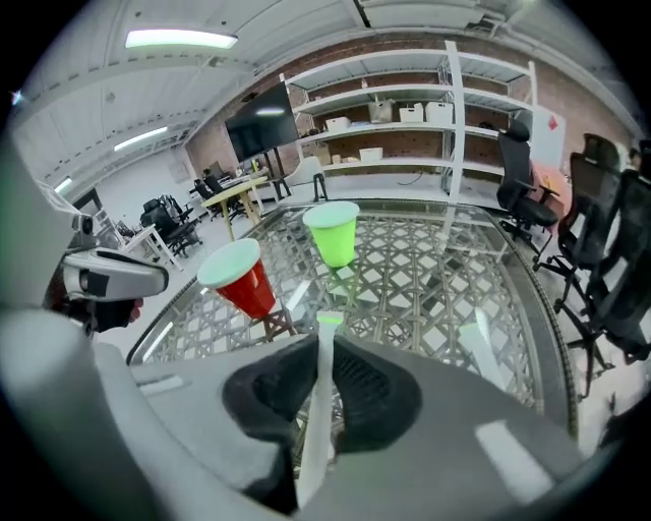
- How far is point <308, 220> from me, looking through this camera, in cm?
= 19.2
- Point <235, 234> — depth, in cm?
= 232.2
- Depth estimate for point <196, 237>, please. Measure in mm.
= 2553
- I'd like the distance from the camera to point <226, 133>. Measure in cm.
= 260.8
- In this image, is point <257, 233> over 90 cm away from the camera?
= No.
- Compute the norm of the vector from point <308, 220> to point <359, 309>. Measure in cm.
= 12.9
